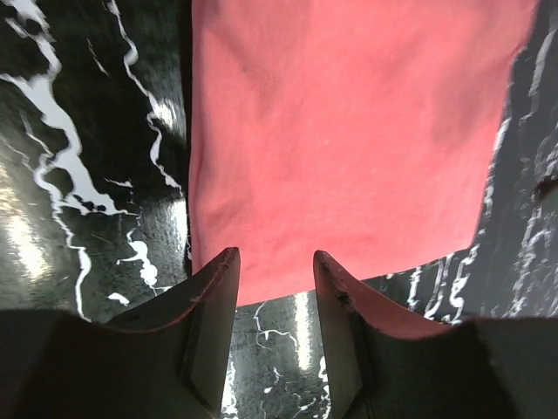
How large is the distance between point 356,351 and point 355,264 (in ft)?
0.604

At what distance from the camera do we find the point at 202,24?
0.144m

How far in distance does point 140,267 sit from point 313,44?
0.145m

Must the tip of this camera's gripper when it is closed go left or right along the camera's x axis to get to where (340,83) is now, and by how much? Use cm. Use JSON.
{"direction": "right", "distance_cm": 3.5}

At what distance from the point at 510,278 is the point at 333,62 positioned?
1.283ft

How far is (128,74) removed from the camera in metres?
0.143

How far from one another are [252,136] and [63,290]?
0.389ft

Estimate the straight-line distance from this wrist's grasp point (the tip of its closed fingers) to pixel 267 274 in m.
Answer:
0.066

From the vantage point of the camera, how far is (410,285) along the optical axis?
311 millimetres

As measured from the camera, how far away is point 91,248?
0.162 m

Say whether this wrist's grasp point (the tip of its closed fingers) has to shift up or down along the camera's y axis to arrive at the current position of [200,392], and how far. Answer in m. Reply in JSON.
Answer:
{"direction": "down", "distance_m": 0.022}

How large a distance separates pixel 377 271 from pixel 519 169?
0.648 feet

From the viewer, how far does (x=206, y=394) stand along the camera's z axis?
0.274 feet

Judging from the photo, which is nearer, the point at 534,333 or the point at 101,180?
the point at 534,333

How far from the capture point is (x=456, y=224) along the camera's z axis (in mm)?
289

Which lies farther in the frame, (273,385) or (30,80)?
(273,385)

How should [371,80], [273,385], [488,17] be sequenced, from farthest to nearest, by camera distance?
1. [273,385]
2. [488,17]
3. [371,80]

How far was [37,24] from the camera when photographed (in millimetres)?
123

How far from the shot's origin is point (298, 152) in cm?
19.1

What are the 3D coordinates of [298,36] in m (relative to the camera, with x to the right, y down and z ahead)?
(0.009, -0.086, 0.165)

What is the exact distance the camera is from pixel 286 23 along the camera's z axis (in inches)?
6.27

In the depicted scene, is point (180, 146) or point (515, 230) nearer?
point (180, 146)

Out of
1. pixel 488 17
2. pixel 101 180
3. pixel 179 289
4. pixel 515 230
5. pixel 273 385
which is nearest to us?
pixel 179 289

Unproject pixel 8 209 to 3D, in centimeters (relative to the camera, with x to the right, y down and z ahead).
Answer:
(-11.3, -0.1, 13.9)

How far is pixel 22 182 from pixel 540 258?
548 millimetres

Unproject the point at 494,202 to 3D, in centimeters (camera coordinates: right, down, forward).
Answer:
(21.1, -1.0, 33.2)

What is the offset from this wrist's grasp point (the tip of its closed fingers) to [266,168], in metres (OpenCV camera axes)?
(-0.006, -0.043, 0.035)
